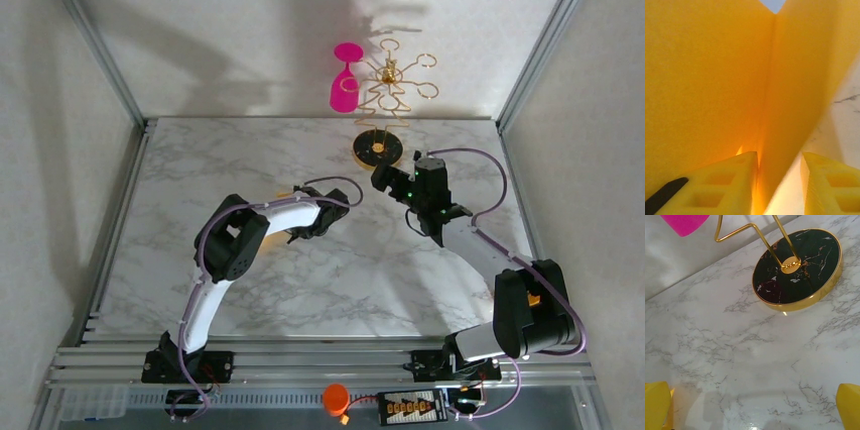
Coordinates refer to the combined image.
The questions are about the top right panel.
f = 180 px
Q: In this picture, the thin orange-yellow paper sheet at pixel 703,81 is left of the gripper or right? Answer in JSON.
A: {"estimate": "left"}
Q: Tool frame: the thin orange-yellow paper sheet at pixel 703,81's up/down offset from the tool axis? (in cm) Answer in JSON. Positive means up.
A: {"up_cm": 4.4}
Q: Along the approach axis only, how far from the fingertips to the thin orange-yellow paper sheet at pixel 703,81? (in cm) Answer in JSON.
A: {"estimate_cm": 0.5}
